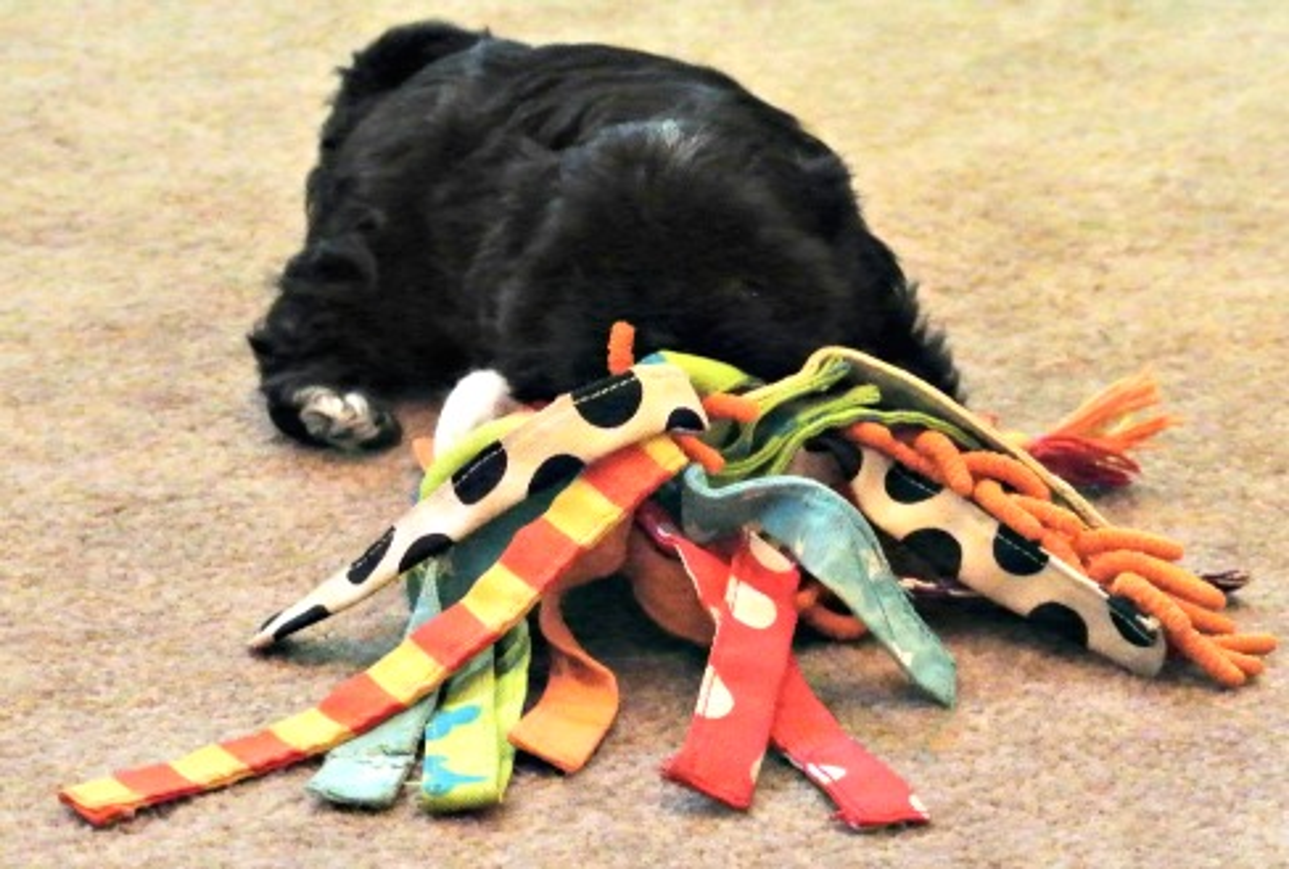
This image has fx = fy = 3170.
Q: Along the viewing direction, how far away is the black puppy in centimetres? Don't use digits.
A: Ninety-six centimetres
Q: With the gripper opened to 27 centimetres, will the black puppy fit between the fingers?
A: Yes
Q: From where this photo was taken, how far away is the fleece toy at (703, 574) in centimetres? Don't use digits.
A: Eighty-eight centimetres
